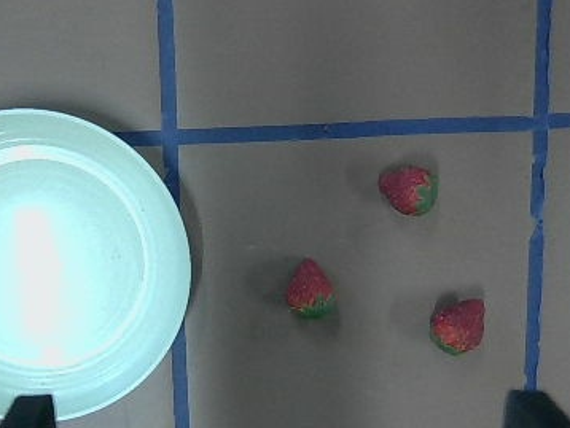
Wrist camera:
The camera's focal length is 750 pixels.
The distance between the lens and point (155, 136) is 46 centimeters.
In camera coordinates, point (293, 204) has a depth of 48 centimeters.
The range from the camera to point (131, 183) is 45 centimeters.
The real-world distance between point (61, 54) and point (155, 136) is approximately 8 centimeters.
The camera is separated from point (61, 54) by 45 centimeters.
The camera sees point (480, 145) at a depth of 49 centimeters.
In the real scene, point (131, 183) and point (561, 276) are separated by 29 centimeters, point to point.
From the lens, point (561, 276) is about 51 centimeters away.
